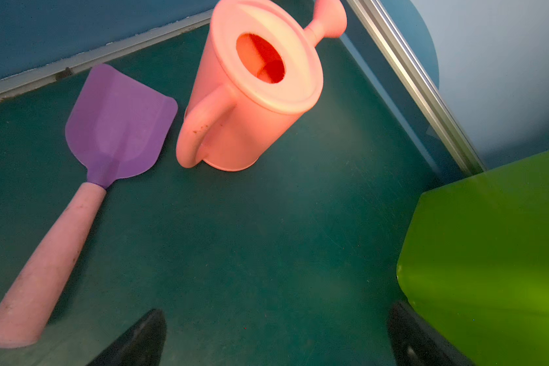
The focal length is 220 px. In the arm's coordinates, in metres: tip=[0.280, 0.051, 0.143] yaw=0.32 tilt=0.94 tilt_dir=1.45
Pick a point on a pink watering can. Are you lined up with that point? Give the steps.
Pink watering can: pixel (259, 81)
Spot straight below the gripper: (197, 292)
Gap right in the image ≈ -0.001 m
Gap up in the image ≈ 0.129 m
Image right, in the arm's axes = (cos(yaw), sin(yaw)) = (cos(0.32), sin(0.32)) = (0.949, 0.315)
Image up, in the arm's axes = (-sin(yaw), cos(yaw)) = (-0.315, 0.949)
Move = gap right × image right + gap up × image up = -0.001 × (0.949, 0.315) + 0.129 × (-0.315, 0.949) = (-0.042, 0.122) m
Target = tip + move = (0.280, 0.051) + (-0.042, 0.122) = (0.238, 0.173) m
Distance to move = √((-0.042)² + 0.122²) = 0.129 m
Lined up (within 0.02 m)? 0.129 ≥ 0.02, so no
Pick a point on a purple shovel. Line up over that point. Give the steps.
Purple shovel: pixel (121, 115)
Spot straight below the gripper: (197, 292)
Gap right in the image ≈ -0.086 m
Gap up in the image ≈ 0.141 m
Image right, in the arm's axes = (cos(yaw), sin(yaw)) = (cos(0.32), sin(0.32)) = (0.949, 0.315)
Image up, in the arm's axes = (-sin(yaw), cos(yaw)) = (-0.315, 0.949)
Move = gap right × image right + gap up × image up = -0.086 × (0.949, 0.315) + 0.141 × (-0.315, 0.949) = (-0.126, 0.107) m
Target = tip + move = (0.280, 0.051) + (-0.126, 0.107) = (0.154, 0.158) m
Distance to move = √((-0.126)² + 0.107²) = 0.165 m
Lined up before the move (within 0.02 m)? 0.165 ≥ 0.02, so no
